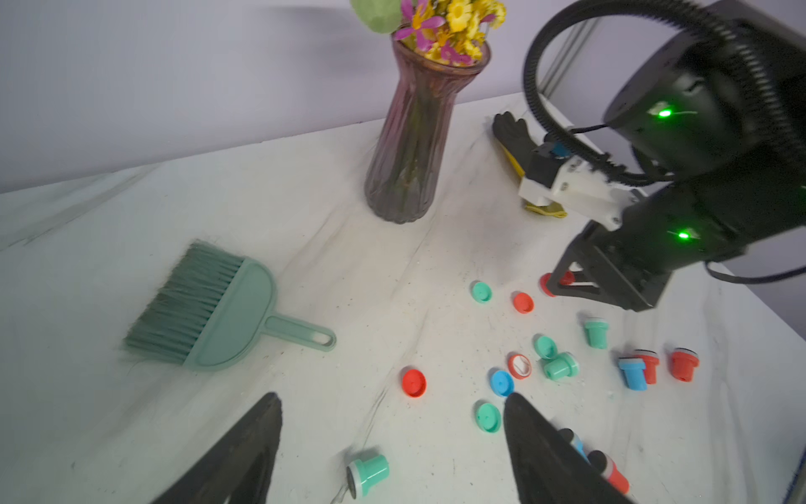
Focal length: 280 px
**From the wrist camera's view, if the gripper slides right, is it moving away from or toward the mint-green hand brush @ <208, 316>?**
away from

**If you stood behind the lens, would the red cap @ <412, 379> be on your right compared to the mint-green hand brush @ <208, 316>?**
yes

